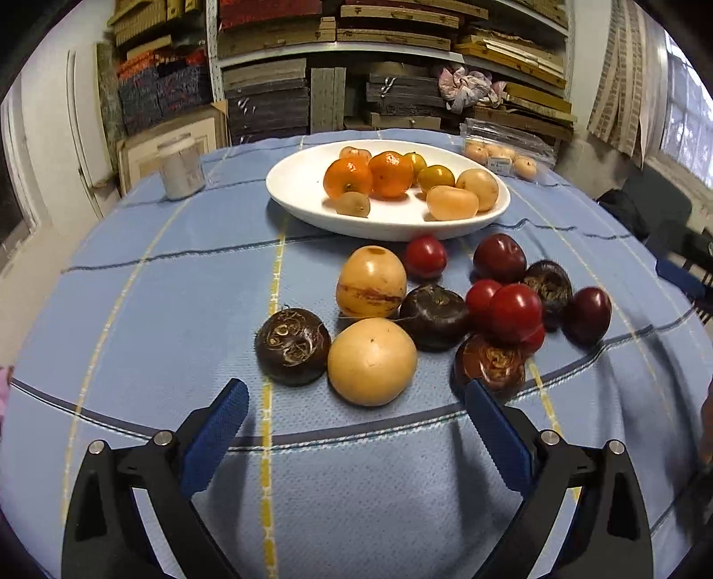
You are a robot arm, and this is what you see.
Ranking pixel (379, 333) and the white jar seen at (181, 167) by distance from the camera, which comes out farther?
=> the white jar seen at (181, 167)
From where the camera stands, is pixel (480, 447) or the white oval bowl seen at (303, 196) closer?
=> pixel (480, 447)
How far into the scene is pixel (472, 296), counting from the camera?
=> 15.6 centimeters
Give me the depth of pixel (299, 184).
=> 28.5 centimeters
